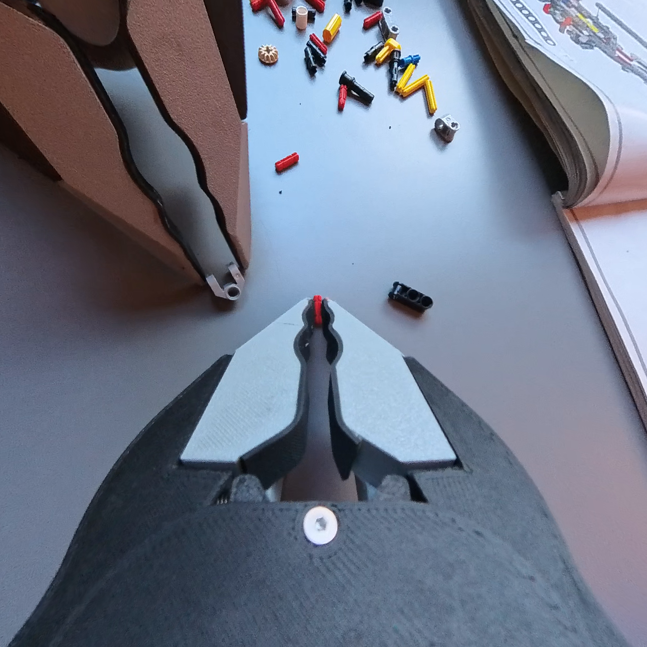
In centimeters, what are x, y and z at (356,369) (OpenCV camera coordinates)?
(1.1, 1.5, 9.0)

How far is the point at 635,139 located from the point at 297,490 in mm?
254

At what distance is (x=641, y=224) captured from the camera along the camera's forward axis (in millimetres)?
187

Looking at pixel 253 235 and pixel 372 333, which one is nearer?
pixel 372 333

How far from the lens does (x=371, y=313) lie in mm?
157

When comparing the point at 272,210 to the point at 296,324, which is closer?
the point at 296,324

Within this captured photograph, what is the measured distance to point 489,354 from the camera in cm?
16.0

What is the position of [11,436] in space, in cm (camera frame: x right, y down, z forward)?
(-13.9, 5.1, 12.4)

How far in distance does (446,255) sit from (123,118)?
20.5 centimetres

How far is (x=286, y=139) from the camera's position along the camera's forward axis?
176mm

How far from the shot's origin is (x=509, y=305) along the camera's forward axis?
0.168 m

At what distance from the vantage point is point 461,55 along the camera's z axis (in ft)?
0.685

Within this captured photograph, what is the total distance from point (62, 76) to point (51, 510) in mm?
163

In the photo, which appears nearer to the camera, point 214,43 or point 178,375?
point 214,43

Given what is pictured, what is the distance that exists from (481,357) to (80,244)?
22.2cm

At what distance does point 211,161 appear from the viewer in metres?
0.111

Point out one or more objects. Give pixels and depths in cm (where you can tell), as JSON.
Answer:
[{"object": "tiny red pin", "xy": [316, 309]}, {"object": "grey table", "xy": [384, 228], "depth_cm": 17.0}, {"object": "open instruction booklet", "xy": [575, 85], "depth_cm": 16.5}, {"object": "black three-hole beam", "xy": [410, 298], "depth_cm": 15.9}]

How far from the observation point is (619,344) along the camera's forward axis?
0.546 feet
